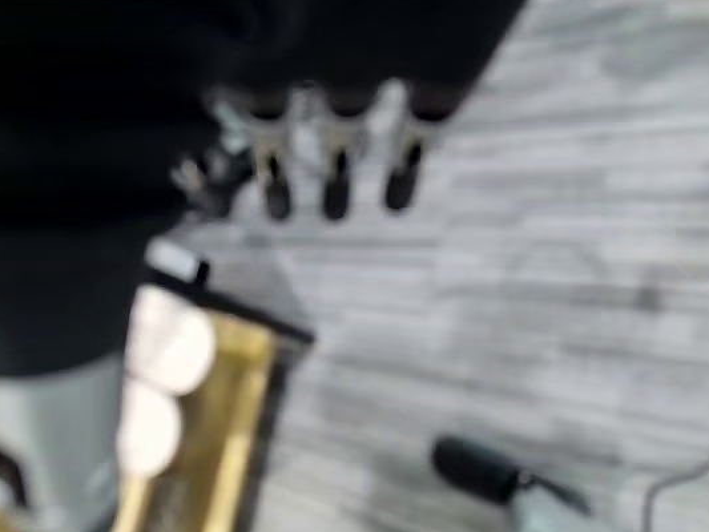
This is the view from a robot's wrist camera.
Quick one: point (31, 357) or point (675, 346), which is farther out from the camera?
Point (675, 346) is farther.
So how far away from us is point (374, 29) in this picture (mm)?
Depth: 82 millimetres.
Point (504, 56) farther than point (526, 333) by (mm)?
Depth difference is 186 millimetres.
